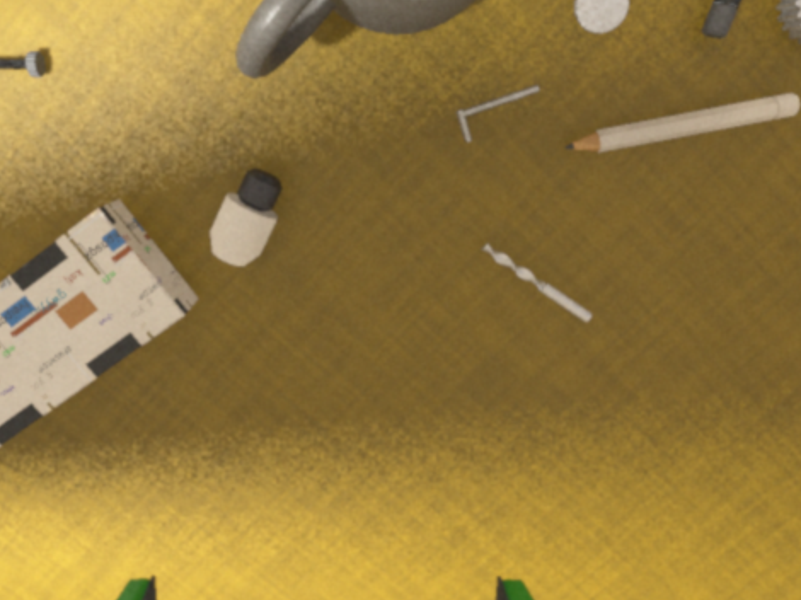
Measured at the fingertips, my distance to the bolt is 220 millimetres.
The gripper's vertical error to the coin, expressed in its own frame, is 141 millimetres up.
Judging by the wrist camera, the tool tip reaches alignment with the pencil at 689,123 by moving up.
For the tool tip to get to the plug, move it 33 millimetres to the left, 61 millimetres up and 129 millimetres forward.
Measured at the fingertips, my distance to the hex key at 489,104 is 189 millimetres.
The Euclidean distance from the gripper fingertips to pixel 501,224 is 173 millimetres.
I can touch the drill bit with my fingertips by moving 87 millimetres to the right, 30 millimetres up and 143 millimetres forward.
